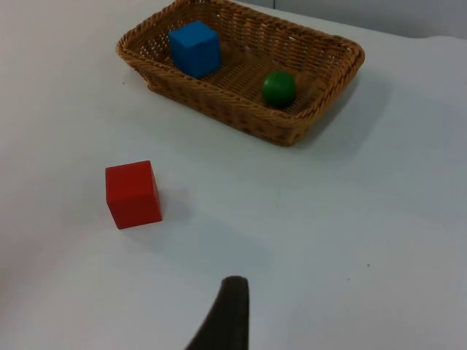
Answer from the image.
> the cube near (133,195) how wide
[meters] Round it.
Approximately 0.05 meters.
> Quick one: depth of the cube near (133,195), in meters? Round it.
Around 0.43 meters.
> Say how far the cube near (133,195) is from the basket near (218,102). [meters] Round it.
approx 0.16 meters
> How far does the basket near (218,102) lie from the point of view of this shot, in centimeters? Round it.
That's 53 centimeters.
